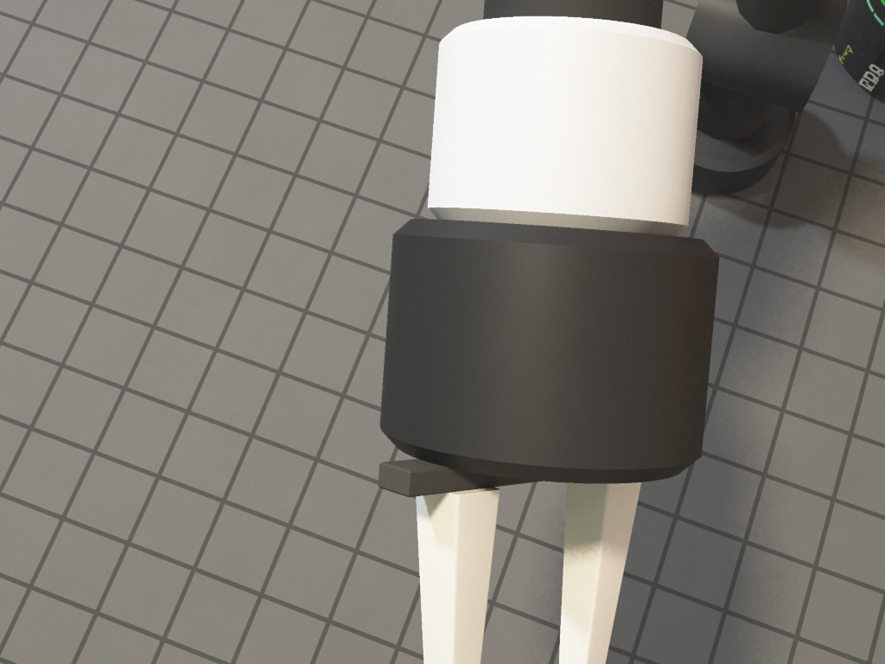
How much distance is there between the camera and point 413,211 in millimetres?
607

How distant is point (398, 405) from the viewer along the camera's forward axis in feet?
0.88

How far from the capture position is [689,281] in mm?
256

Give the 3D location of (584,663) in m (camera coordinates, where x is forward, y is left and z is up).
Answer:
(0.302, -0.037, -0.086)

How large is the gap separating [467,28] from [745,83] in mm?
289

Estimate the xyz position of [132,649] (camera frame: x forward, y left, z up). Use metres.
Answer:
(0.537, 0.144, -0.147)

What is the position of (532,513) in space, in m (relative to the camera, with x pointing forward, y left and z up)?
(0.557, -0.043, -0.088)

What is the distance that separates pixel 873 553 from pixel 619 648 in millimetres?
131

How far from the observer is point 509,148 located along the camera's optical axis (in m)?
0.25

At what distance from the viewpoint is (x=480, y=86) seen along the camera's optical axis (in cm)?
25.8

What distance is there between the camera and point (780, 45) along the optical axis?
500mm

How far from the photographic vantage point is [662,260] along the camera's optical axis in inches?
9.84

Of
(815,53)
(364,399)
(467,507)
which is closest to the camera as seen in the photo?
(467,507)

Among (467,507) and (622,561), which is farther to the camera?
(622,561)

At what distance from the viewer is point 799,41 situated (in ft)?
1.64

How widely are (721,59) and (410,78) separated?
0.609 ft

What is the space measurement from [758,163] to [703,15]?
104 mm

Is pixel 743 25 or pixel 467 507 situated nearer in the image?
pixel 467 507

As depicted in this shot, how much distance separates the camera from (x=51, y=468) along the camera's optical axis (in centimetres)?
56.4

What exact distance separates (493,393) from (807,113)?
440 mm

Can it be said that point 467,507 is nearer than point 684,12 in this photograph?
Yes

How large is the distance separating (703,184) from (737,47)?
0.10m

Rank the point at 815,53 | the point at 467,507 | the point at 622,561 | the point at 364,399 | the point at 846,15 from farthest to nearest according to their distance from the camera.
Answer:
the point at 846,15
the point at 364,399
the point at 815,53
the point at 622,561
the point at 467,507
